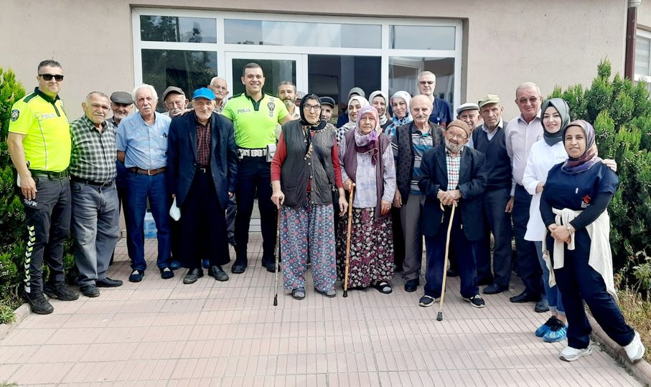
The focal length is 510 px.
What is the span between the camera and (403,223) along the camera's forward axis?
16.6 ft

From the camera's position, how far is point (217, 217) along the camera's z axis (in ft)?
17.3

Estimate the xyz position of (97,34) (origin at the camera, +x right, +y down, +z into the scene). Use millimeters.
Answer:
(-3089, -2152, 6883)

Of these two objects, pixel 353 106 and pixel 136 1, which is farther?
pixel 136 1

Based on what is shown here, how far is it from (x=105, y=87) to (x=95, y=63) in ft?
1.10

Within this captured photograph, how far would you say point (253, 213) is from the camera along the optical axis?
7.84 m

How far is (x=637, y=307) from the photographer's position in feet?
13.6

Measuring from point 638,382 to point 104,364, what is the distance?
358 cm

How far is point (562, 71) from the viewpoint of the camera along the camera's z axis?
7715mm

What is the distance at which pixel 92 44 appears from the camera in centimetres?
688

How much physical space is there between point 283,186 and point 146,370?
1992mm

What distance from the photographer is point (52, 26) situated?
6766 mm

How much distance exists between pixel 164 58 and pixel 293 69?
73.2 inches

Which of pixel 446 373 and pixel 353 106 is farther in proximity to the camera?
pixel 353 106

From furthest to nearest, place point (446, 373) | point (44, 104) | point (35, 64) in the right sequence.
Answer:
point (35, 64) > point (44, 104) > point (446, 373)

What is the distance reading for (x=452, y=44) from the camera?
25.6ft

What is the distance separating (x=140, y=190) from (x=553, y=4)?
21.1 feet

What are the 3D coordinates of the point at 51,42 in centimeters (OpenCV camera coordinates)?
(-366, -201, 678)

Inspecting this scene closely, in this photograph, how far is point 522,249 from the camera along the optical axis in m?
4.71

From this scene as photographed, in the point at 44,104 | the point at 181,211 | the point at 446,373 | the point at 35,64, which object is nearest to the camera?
the point at 446,373

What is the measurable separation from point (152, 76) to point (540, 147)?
17.9ft

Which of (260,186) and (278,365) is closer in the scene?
(278,365)

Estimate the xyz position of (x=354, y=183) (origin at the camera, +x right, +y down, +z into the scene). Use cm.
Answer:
(28, -10, 482)
